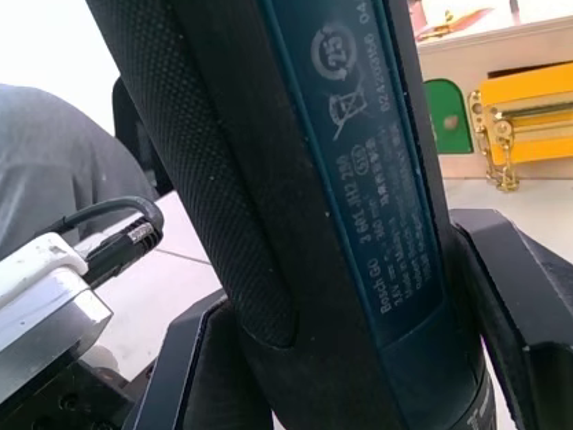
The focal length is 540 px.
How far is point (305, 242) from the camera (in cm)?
6.1
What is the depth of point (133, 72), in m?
0.059
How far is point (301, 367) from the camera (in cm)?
7.2
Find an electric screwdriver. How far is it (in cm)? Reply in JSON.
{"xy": [257, 32], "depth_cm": 5.4}
